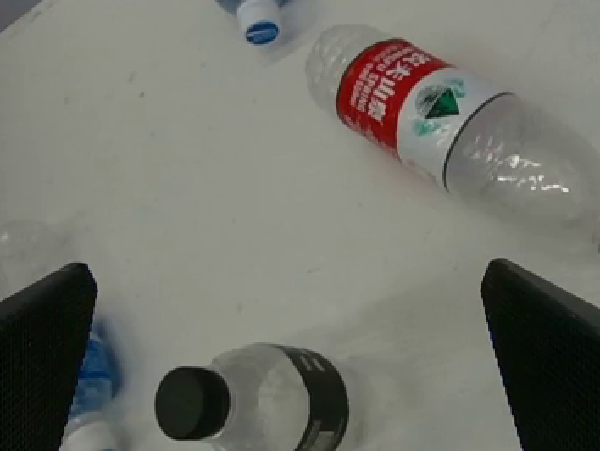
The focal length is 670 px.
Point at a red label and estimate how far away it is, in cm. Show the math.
Pixel: (380, 77)
Edge pixels: (360, 133), (410, 44)
Span in the image = √((410 - 360)² + (133 - 44)²) = 102 px
Physical span ≈ 5.9 cm
Depth = focal length · physical span / span in the image = 670 · 5.9 / 102 = 38.8 cm
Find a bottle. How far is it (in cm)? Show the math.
Pixel: (468, 134)
Edge pixels: (465, 198), (515, 97)
Span in the image = √((515 - 465)² + (198 - 97)²) = 113 px
Physical span ≈ 5.8 cm
Depth = focal length · physical span / span in the image = 670 · 5.8 / 113 = 34.4 cm
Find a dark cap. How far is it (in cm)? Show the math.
Pixel: (192, 399)
Edge pixels: (155, 403), (229, 403)
Span in the image = 229 - 155 = 74 px
Physical span ≈ 3.4 cm
Depth = focal length · physical span / span in the image = 670 · 3.4 / 74 = 30.8 cm
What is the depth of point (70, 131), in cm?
63.7
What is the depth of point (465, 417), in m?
0.357
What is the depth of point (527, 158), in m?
0.327
